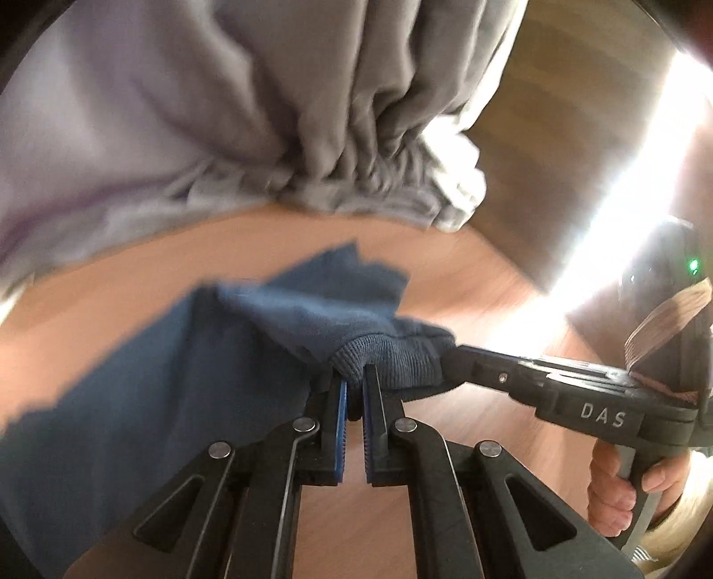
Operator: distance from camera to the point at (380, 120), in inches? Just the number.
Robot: 11.2
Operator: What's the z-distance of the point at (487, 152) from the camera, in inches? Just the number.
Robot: 14.3
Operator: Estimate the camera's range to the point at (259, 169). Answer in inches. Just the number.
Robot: 12.5
